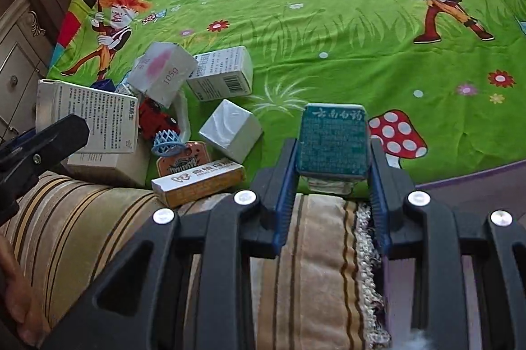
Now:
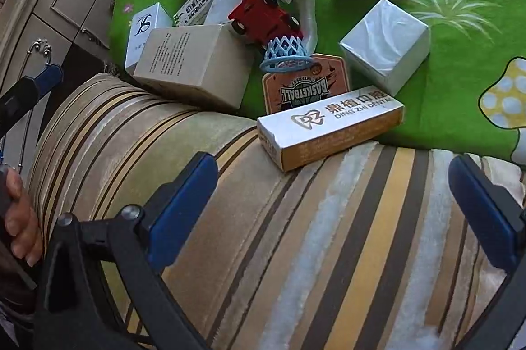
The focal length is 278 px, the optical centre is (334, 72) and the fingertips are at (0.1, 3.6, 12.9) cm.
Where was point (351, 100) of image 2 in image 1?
[209, 167]
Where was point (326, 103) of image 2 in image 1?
[193, 170]
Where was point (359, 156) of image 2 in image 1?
[215, 197]
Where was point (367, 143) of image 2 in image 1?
[221, 193]
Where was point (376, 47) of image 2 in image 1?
[219, 132]
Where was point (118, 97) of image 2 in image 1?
[53, 182]
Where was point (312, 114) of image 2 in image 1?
[183, 175]
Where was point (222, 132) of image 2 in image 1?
[130, 197]
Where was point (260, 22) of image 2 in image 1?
[150, 123]
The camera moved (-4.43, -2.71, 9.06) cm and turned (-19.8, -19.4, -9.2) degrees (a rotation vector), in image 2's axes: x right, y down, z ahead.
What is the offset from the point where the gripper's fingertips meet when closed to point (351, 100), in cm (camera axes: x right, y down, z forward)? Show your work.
In image 1: (209, 167)
Lens distortion: too large to triangulate
Depth by eye ≈ 15.8 cm
Right of the camera = (x - centre x) * depth / focal length = (351 - 334) * 15.8 / 278 = 1.0 cm
Down from the camera = (y - centre y) * depth / focal length = (100 - 72) * 15.8 / 278 = 1.6 cm
From the fingertips = (right, down, depth) - fingertips = (1.0, 1.6, 15.8) - (0.1, 3.6, 12.9) = (0.9, -2.0, 2.9) cm
Would the fingertips close on that exact spot? no
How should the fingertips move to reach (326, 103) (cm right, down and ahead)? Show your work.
In image 1: (193, 170)
Lens distortion: too large to triangulate
Depth by eye ≈ 15.4 cm
Right of the camera = (x - centre x) * depth / focal length = (326 - 334) * 15.4 / 278 = -0.4 cm
Down from the camera = (y - centre y) * depth / focal length = (103 - 72) * 15.4 / 278 = 1.7 cm
From the fingertips = (right, down, depth) - fingertips = (-0.4, 1.7, 15.4) - (0.1, 3.6, 12.9) = (-0.5, -1.9, 2.5) cm
Would the fingertips close on that exact spot? no
